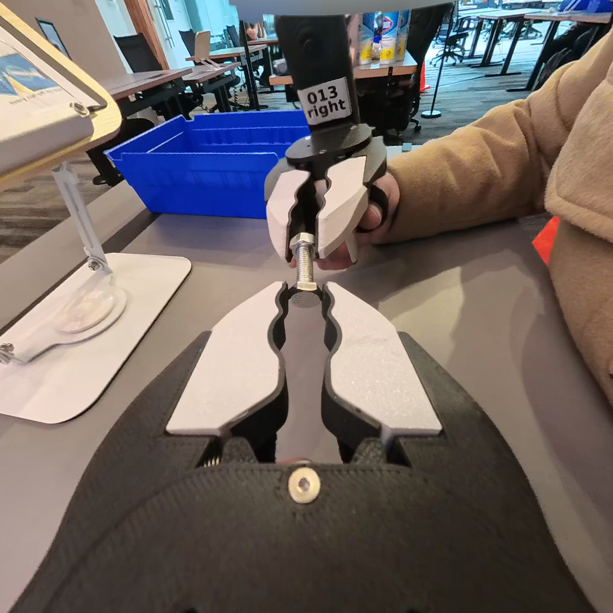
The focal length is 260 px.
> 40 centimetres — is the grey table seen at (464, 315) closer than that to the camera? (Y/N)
Y
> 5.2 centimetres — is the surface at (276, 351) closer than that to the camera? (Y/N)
N
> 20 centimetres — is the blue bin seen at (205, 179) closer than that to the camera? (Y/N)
N
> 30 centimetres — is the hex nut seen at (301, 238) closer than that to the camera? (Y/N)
Y
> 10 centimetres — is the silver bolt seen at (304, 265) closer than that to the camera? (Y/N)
N
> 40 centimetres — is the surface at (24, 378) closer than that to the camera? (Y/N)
Y
